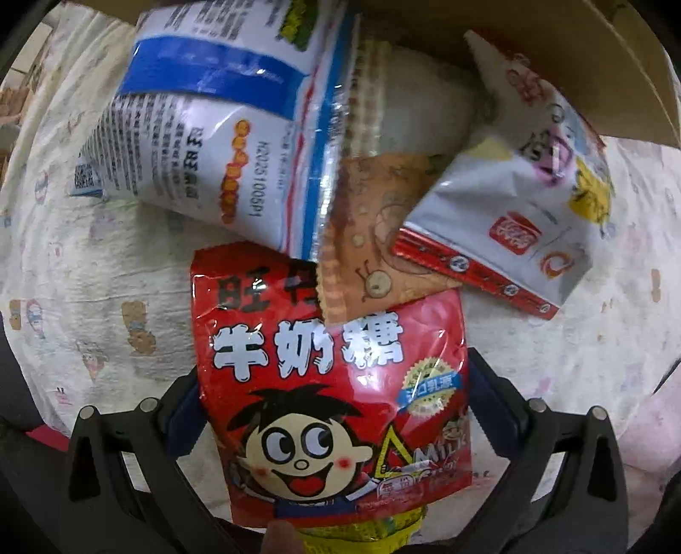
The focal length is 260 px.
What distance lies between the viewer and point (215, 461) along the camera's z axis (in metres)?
0.10

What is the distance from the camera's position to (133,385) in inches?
3.95

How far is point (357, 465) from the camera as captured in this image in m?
0.08

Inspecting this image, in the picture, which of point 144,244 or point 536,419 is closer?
point 536,419

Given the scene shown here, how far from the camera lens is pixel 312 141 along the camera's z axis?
0.07 meters

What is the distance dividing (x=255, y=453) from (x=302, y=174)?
95mm

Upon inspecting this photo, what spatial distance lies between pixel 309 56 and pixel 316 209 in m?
0.05

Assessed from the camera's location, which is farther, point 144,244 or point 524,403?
point 144,244

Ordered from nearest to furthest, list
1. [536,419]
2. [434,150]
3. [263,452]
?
[536,419], [263,452], [434,150]

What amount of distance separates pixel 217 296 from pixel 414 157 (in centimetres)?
9.0

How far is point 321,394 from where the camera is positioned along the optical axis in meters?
0.08

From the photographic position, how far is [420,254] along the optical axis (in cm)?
8.1

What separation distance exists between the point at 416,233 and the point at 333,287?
1.22 inches

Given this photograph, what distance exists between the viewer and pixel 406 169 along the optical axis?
0.298 ft

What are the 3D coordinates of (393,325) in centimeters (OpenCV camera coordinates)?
(1.8, 1.8, 8.9)

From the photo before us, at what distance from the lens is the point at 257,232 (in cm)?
7.3

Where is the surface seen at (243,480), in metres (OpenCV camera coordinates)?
(-0.038, 0.079, 0.072)
